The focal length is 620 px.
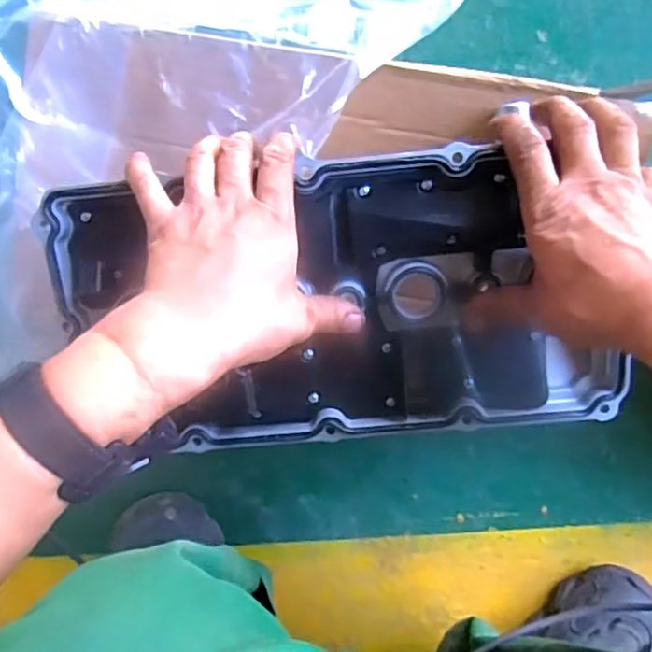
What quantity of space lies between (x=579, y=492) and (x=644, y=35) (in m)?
0.396

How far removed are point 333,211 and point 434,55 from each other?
21.5 centimetres

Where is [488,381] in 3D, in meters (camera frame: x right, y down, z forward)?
(0.109, 0.037, 0.413)

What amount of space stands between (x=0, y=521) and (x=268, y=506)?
0.346 meters

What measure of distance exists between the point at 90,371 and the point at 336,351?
0.588 ft

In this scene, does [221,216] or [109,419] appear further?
[221,216]

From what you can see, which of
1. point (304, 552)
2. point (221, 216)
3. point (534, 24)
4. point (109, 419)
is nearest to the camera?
point (109, 419)

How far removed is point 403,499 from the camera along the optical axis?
1.847 feet

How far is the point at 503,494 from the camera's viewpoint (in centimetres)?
55.5

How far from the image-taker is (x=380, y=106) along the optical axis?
429 mm

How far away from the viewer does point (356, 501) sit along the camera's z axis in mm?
568

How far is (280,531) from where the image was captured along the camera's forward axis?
57.7cm

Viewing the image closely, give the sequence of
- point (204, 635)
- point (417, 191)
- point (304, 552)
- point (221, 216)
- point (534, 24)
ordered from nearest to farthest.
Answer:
point (204, 635) < point (221, 216) < point (417, 191) < point (534, 24) < point (304, 552)

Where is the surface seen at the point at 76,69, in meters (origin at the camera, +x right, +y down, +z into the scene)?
(-0.173, -0.178, 0.427)

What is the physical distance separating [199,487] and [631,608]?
1.289ft

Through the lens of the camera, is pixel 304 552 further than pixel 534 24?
Yes

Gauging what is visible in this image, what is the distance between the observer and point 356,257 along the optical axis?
0.391m

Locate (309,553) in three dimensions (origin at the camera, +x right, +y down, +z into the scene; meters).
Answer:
(-0.015, 0.212, 0.573)

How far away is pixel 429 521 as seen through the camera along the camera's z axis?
0.561m

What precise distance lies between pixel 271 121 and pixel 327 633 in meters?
0.461

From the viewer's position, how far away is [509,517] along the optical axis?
21.90 inches

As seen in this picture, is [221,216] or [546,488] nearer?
[221,216]

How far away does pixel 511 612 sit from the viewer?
22.04 inches
